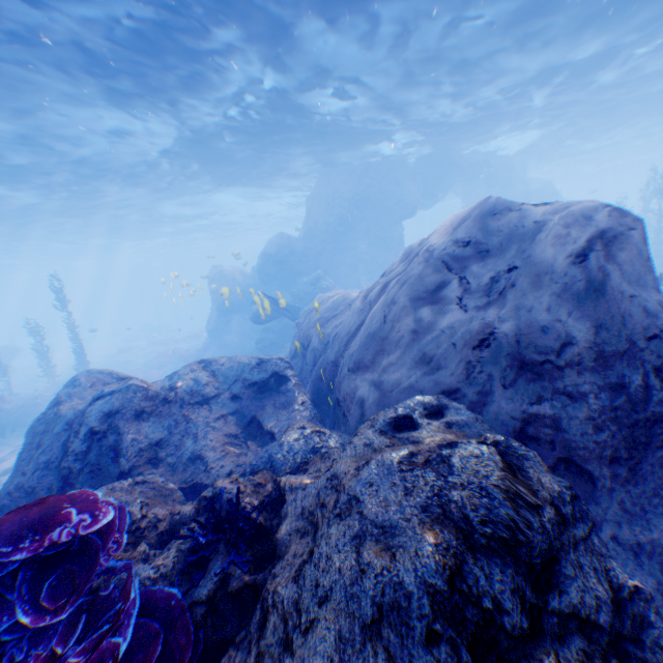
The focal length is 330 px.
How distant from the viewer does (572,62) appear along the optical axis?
51.8ft

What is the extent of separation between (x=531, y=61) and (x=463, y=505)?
20.5 meters

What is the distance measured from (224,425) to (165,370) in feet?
83.7

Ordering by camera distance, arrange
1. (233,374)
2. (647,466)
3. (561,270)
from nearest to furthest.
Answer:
(647,466), (561,270), (233,374)

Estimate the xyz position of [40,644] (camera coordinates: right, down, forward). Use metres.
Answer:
(-1.73, 1.86, 1.97)

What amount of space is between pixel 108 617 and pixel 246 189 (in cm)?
3003

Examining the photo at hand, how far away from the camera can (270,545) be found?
2461mm

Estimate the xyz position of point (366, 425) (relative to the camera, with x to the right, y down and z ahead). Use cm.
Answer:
(33, 90, 318)

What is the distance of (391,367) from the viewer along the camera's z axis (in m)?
4.48

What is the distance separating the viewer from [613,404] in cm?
289

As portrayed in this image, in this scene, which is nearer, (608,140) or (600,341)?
(600,341)

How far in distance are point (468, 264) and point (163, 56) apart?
1264 centimetres

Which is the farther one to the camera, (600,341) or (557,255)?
(557,255)

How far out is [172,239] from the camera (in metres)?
47.9

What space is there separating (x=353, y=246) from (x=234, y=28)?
17994 mm

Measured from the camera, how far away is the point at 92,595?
2268mm

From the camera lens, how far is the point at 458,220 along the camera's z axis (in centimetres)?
538

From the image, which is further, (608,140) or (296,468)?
(608,140)

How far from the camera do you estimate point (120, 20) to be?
30.2 ft

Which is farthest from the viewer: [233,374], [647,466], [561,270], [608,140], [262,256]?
[608,140]

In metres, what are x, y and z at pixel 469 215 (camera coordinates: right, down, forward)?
(2.13, -1.78, 5.11)

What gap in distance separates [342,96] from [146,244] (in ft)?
142

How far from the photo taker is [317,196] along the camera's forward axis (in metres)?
26.2
